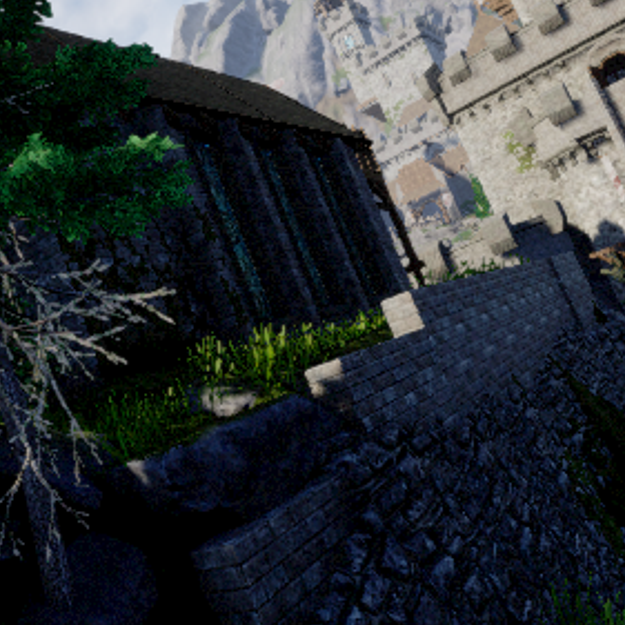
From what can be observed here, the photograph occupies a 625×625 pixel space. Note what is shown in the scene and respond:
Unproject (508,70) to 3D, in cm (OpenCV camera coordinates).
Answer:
(1238, -1608, 4969)

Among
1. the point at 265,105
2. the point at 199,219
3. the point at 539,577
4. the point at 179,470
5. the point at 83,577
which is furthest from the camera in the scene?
the point at 265,105

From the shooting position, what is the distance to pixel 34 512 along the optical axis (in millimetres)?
5587

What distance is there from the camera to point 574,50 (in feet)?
158

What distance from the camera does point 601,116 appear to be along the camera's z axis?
44.5 metres

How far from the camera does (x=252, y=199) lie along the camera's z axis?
694 inches

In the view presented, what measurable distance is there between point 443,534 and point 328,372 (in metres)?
2.23

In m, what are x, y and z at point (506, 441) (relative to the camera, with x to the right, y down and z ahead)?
(2.88, 1.98, 12.04)

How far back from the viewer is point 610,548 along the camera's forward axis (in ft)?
41.6

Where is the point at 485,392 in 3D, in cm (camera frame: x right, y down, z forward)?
(269, 127, 1249)

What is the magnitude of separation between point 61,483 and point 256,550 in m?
1.79

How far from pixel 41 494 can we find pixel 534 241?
4141 centimetres

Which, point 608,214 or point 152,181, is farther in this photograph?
point 608,214

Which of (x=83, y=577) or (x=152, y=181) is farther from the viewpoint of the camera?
(x=152, y=181)

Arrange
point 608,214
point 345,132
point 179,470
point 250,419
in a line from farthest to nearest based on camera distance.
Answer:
point 608,214
point 345,132
point 250,419
point 179,470

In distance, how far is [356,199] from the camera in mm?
22983

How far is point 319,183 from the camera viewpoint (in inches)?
837

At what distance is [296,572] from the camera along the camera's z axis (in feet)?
21.7

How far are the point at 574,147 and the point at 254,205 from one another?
33.0m

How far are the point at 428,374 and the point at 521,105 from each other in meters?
43.4

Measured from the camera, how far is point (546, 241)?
145 feet

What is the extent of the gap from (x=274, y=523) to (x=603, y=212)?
43.6m

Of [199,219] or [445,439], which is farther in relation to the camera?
[199,219]
